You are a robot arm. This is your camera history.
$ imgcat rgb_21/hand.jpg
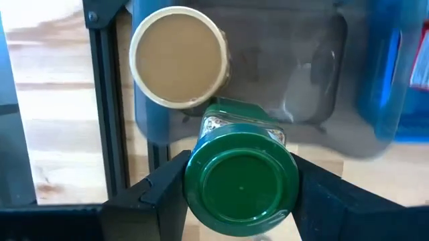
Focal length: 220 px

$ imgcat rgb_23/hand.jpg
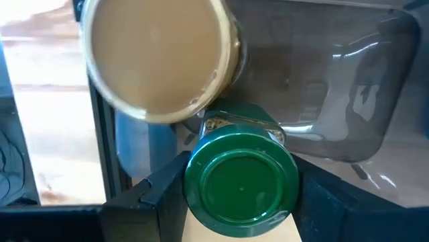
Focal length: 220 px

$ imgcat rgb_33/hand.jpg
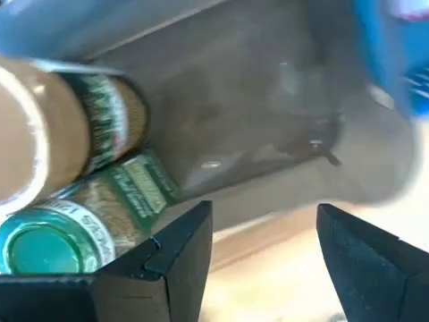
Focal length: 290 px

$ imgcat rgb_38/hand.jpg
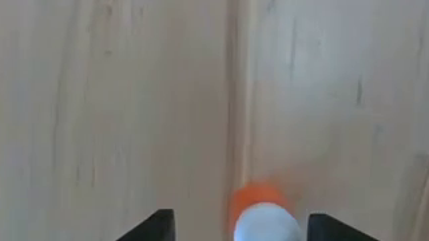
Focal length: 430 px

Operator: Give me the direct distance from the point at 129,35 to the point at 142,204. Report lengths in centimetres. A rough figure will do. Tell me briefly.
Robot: 6 cm or so.
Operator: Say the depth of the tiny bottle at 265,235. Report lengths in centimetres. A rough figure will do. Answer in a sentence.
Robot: I'd estimate 11 cm.
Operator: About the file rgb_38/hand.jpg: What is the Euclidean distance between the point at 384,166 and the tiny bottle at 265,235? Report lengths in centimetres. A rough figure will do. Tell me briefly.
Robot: Looks like 6 cm.
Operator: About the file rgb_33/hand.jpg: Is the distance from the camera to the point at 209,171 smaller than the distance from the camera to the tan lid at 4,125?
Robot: no
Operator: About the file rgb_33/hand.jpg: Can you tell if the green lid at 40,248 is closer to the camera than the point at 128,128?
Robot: yes
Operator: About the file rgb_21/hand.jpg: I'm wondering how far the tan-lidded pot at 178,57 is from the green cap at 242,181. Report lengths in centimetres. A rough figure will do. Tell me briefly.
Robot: Just about 9 cm.
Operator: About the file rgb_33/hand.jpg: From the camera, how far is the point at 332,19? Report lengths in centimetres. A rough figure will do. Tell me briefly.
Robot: About 18 cm from the camera.
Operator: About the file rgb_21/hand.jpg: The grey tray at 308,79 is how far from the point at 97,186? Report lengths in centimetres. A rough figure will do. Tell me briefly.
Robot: Estimated: 29 cm.
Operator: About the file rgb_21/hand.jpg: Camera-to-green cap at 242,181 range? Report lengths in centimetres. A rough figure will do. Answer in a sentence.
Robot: It's about 8 cm away.
